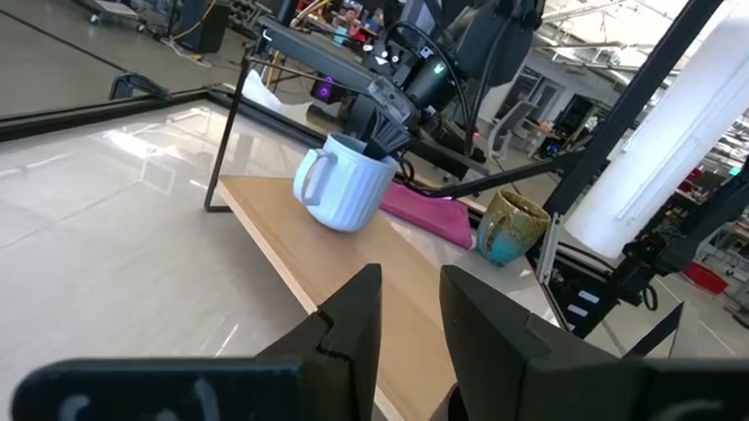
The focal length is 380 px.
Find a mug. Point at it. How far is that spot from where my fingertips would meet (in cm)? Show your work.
Where the fingertips would meet: at (412, 280), depth ≈ 11.0 cm
Mug: at (342, 194), depth ≈ 39.4 cm
Ahead = object depth − fingertip depth = 39.4 − 11.0 = 28.4 cm
Right of the fingertips ≈ -4.7 cm
Down from the fingertips ≈ -3.9 cm
Distance = √(ahead² + right² + down²) = √(28.4² + (-4.7)² + (-3.9)²) = 29.0 cm
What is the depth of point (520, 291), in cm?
64.4
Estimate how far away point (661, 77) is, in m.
0.640
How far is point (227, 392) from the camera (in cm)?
3.6
